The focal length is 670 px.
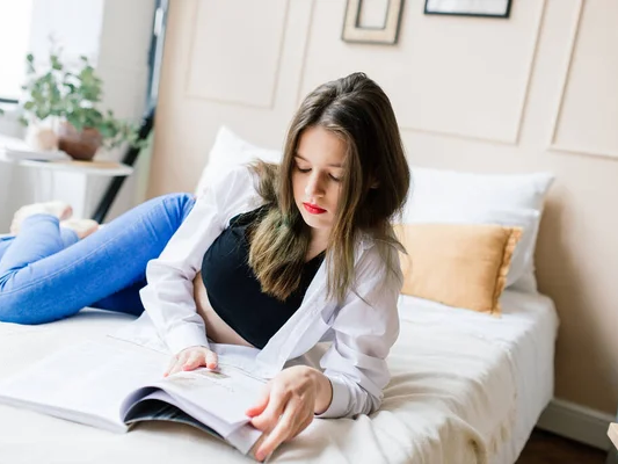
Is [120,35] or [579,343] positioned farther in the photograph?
[120,35]

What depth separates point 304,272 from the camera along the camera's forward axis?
1303mm

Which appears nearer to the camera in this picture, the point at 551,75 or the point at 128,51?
the point at 551,75

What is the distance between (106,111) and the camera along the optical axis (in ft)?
10.6

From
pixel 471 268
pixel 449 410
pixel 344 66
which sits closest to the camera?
pixel 449 410

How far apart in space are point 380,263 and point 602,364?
158 cm

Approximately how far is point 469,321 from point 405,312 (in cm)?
19

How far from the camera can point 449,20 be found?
8.56 feet

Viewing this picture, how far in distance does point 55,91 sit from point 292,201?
1.77 m

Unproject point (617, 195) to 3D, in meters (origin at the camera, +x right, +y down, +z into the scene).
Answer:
(1.09, -0.13, 2.36)

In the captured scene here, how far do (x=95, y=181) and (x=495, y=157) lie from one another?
1.87 m

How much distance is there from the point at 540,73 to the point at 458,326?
43.3 inches

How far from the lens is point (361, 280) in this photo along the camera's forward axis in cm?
124

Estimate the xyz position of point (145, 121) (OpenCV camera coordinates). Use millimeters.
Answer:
(-817, -554, 3350)

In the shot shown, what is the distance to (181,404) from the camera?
990 millimetres

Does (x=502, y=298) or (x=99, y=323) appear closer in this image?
(x=99, y=323)

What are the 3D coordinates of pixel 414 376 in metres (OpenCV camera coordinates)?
(0.23, 0.32, 1.46)

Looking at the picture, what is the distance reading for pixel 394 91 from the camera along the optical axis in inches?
108

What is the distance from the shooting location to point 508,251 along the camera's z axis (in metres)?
2.22

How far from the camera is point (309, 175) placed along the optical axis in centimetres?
121

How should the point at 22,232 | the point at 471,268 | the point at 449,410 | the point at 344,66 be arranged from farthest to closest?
1. the point at 344,66
2. the point at 471,268
3. the point at 22,232
4. the point at 449,410

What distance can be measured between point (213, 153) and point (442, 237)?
3.64 feet

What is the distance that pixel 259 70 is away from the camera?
3.06m
